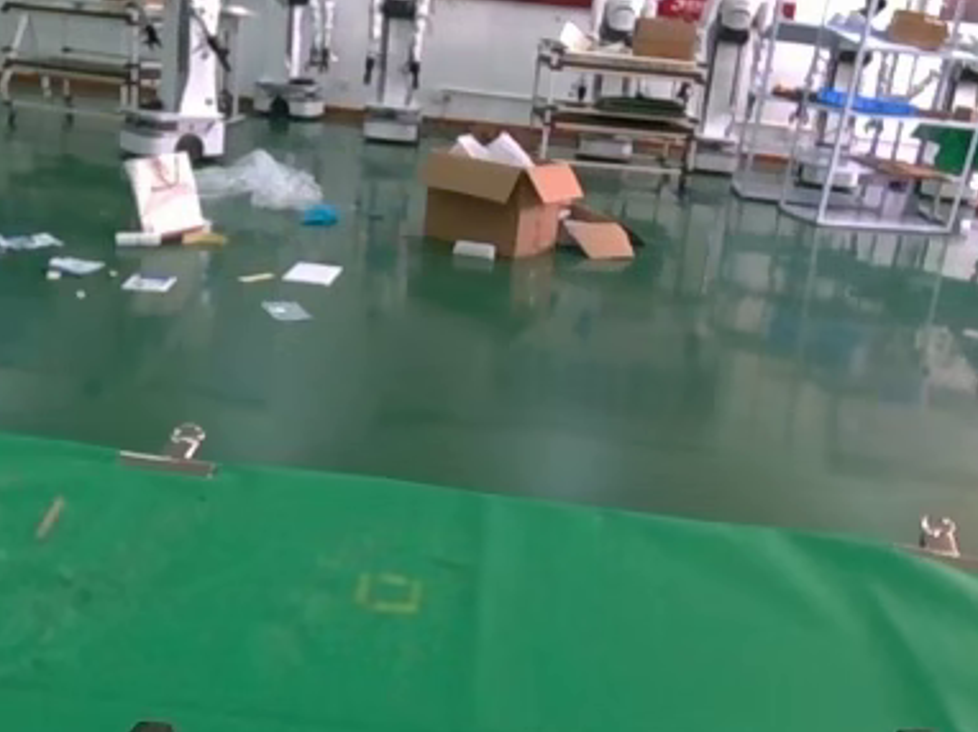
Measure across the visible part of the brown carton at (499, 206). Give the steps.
True span ≈ 57.3 cm
Opposite edges: (427, 198), (559, 214)
Apparent span = √((559 − 427)² + (214 − 198)²) = 133 px
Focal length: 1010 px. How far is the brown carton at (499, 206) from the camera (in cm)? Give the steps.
Distance = focal length × true span / apparent span = 1010 × 57.3 / 133 = 435.1 cm
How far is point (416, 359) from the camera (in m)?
3.225
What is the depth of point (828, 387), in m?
3.531
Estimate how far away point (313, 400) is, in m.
2.807
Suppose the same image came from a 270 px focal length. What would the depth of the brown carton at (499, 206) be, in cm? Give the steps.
Distance = focal length × true span / apparent span = 270 × 57.3 / 133 = 116.3 cm
